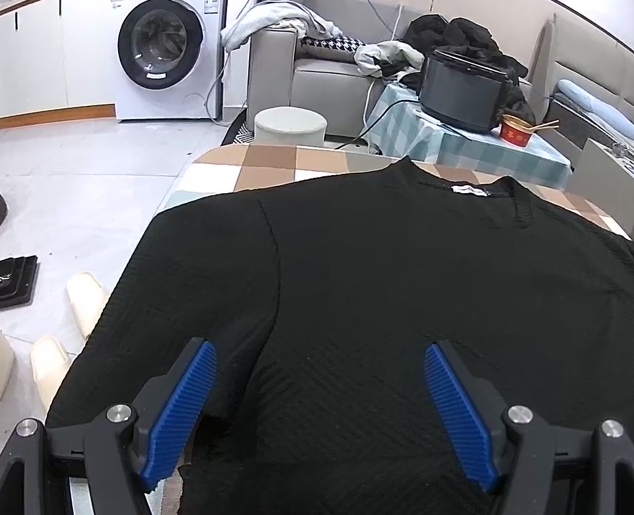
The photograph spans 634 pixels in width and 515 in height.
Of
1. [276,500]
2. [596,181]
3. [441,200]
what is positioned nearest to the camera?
[276,500]

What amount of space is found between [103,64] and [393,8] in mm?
1851

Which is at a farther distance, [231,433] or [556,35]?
[556,35]

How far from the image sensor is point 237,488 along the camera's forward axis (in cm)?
13.6

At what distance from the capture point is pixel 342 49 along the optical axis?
1494mm

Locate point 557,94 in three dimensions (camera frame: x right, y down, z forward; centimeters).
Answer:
(185.5, -125.4, 199.6)

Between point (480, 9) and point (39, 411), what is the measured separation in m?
3.107

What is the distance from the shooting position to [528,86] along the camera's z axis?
1453 mm

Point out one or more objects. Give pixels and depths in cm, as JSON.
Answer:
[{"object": "black sweater", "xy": [385, 292], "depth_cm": 27.9}]

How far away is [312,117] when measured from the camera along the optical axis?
4.536ft

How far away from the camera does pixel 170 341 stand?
0.219 metres

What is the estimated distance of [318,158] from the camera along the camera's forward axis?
1.535 ft

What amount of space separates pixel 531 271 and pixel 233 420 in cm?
31.8

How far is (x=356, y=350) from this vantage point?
9.18 inches

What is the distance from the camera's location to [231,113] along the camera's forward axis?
181.5cm

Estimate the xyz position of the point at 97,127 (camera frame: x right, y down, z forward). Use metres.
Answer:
(-1.321, -0.777, 1.692)

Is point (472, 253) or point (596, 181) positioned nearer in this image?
point (472, 253)

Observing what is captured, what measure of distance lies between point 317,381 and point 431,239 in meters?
0.197
